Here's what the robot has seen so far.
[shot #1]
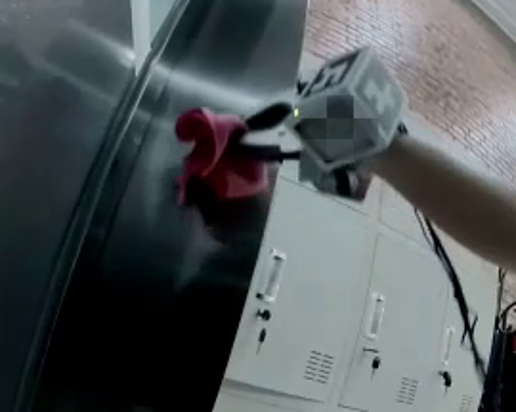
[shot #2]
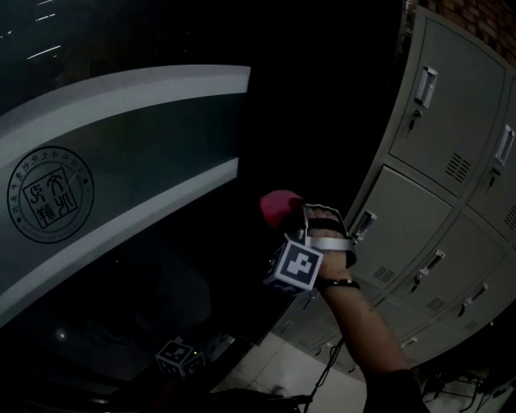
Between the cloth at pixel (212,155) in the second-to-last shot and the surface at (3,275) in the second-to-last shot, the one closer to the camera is the surface at (3,275) in the second-to-last shot.
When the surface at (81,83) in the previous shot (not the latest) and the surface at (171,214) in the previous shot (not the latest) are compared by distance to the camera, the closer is the surface at (81,83) in the previous shot (not the latest).
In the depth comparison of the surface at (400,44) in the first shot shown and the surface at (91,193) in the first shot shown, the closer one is the surface at (91,193) in the first shot shown.
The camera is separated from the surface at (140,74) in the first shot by 33.2 centimeters.
